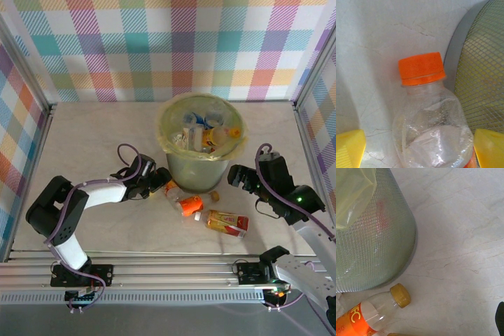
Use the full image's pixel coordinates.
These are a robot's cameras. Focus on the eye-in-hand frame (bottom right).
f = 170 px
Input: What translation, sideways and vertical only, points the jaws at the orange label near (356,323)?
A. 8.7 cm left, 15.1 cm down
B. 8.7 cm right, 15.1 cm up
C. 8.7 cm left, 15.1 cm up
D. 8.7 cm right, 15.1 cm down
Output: A
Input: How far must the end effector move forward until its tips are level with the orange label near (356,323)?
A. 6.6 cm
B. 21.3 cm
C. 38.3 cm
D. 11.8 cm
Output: D
